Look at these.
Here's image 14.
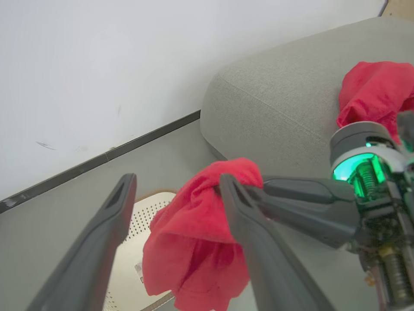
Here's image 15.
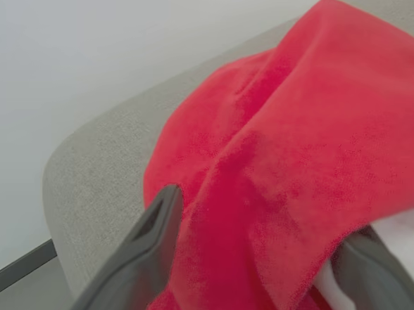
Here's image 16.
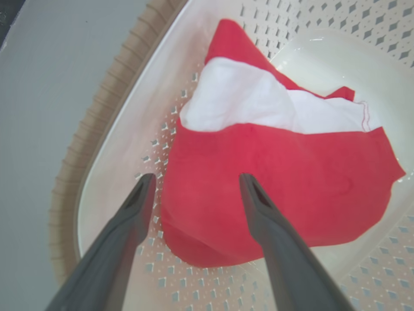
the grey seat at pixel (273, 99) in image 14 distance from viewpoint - 50.1 centimeters
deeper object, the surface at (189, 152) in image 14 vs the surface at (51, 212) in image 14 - the surface at (189, 152) in image 14
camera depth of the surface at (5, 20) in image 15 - 55.9 centimeters
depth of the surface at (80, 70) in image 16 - 29.0 centimeters
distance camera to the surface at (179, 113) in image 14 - 91.9 centimeters
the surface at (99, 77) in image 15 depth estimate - 69.0 centimeters
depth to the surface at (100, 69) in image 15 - 68.3 centimeters
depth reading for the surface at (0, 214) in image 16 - 30.7 centimeters
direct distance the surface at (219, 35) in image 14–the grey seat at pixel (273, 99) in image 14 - 45.2 centimeters
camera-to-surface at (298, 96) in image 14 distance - 48.5 centimeters
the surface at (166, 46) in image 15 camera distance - 73.2 centimeters
